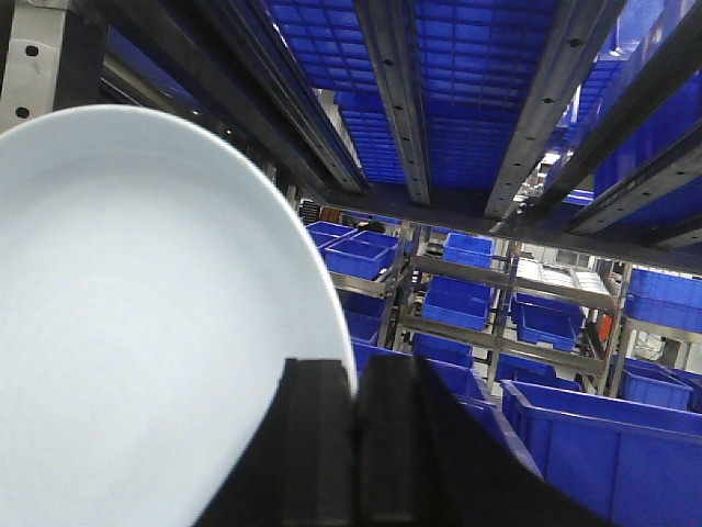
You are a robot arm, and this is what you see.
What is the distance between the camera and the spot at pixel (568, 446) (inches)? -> 33.5
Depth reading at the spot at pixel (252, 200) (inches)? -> 6.0
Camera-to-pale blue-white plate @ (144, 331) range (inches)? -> 6.5
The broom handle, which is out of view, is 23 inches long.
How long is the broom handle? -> The broom handle is 23 inches long.
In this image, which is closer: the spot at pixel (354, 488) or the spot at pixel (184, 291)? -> spot at pixel (354, 488)
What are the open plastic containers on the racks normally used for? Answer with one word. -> Storage
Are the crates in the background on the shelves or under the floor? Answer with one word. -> Shelves
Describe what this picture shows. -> A large, smooth white round object is close to the camera on the left, with metal racks holding many blue plastic crates behind and above it.
